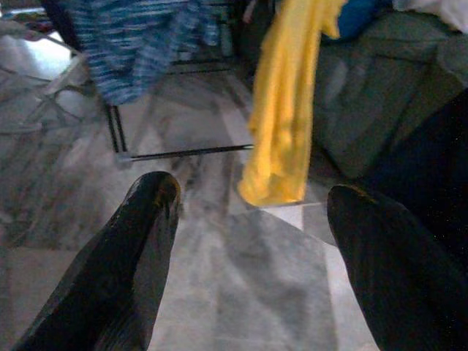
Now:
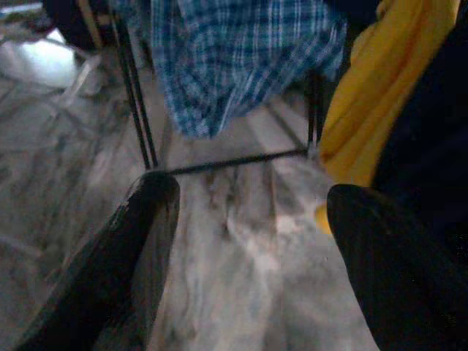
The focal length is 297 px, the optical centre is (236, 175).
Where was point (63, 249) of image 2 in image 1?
[33, 218]
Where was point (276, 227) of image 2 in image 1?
[227, 210]
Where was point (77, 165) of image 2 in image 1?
[56, 148]
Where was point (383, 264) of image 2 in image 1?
on the gripper
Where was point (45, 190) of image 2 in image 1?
[24, 168]
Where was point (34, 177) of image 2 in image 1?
[16, 156]
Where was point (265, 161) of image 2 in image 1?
[227, 152]
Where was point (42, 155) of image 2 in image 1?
[26, 138]
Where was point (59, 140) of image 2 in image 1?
[43, 126]
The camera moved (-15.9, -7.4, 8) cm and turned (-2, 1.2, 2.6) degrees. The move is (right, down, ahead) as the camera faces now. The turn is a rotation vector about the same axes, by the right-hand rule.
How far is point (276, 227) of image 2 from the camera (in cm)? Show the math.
Match in image 1: (227, 210)
Lens distortion: small
With the camera's turn undone = (227, 210) rotated by (2, -1.2, -2.6) degrees = (222, 200)
Disparity in x = 222 − 276 = -54 px
Pixels from centre = 222 − 236 = -14 px
Depth = (focal length × move right − pixels from centre × move ahead) ÷ disparity = (297 × (-15.9) − (-14) × 8) ÷ (-54) = (-4722.3 − (-112)) ÷ (-54) = -4610.3 ÷ (-54) = 85.4 cm
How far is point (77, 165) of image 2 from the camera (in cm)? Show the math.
Match in image 1: (56, 148)
Lens distortion: small
With the camera's turn undone = (56, 148) rotated by (2, -1.2, -2.6) degrees = (45, 146)
Disparity in x = 45 − 77 = -32 px
Pixels from centre = 45 − 236 = -191 px
Depth = (focal length × move right − pixels from centre × move ahead) ÷ disparity = (297 × (-15.9) − (-191) × 8) ÷ (-32) = (-4722.3 − (-1528)) ÷ (-32) = -3194.3 ÷ (-32) = 99.8 cm
